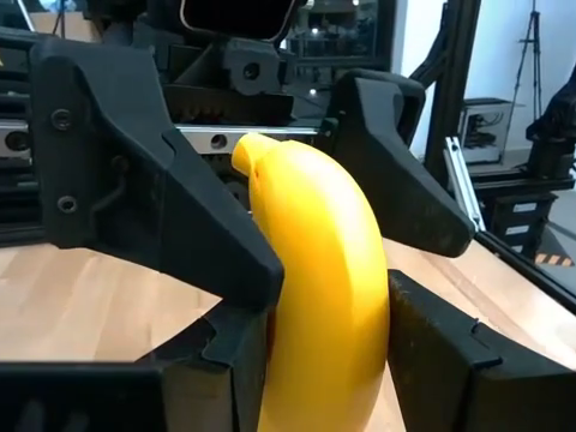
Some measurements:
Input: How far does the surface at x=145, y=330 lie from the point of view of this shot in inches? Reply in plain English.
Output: 14.9 inches or so.
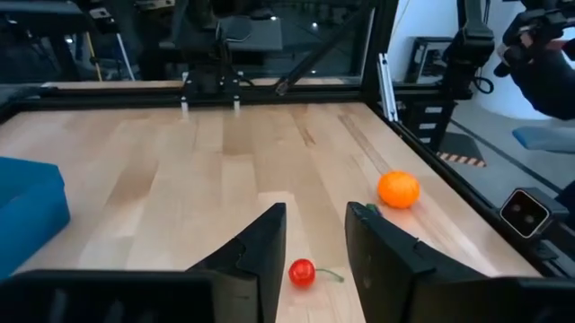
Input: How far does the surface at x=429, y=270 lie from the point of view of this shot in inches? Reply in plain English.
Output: 2.3 inches or so.
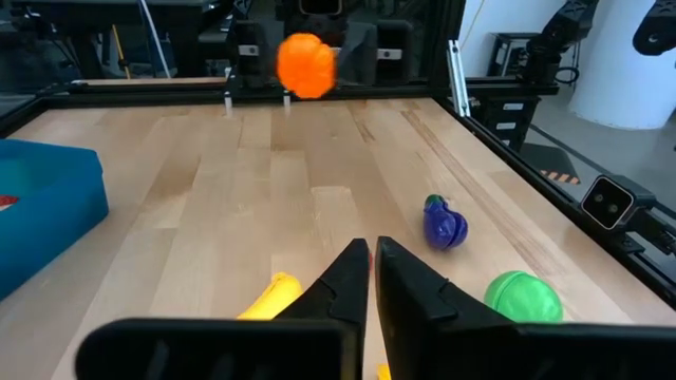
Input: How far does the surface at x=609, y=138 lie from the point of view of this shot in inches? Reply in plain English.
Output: 104.6 inches or so.
